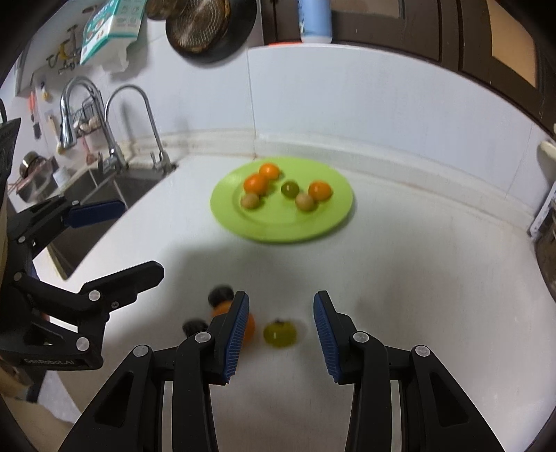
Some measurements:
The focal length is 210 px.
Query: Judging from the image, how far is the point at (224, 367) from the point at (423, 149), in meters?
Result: Roughly 0.427 m in a straight line.
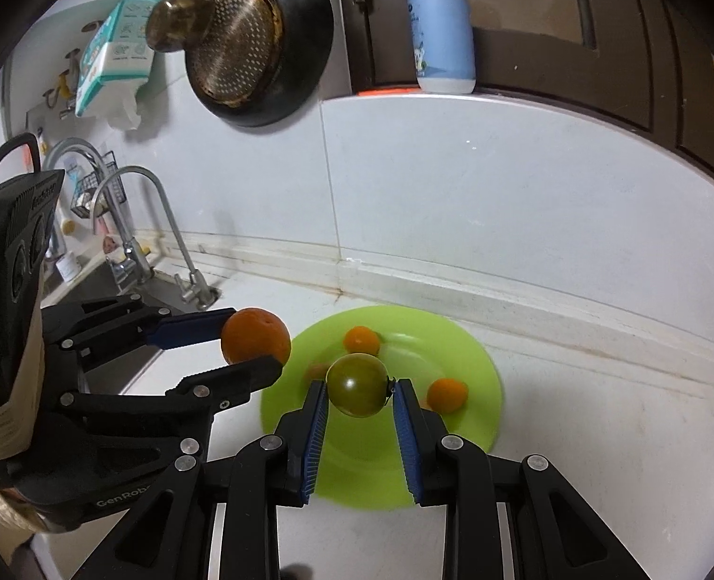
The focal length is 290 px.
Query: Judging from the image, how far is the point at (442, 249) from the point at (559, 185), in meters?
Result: Roughly 0.145 m in a straight line.
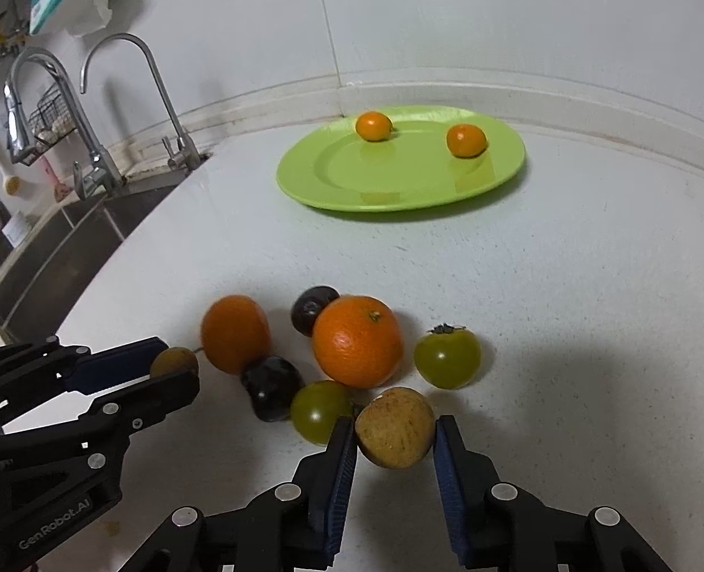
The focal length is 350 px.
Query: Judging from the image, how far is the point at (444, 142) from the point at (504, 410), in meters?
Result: Roughly 0.262 m in a straight line.
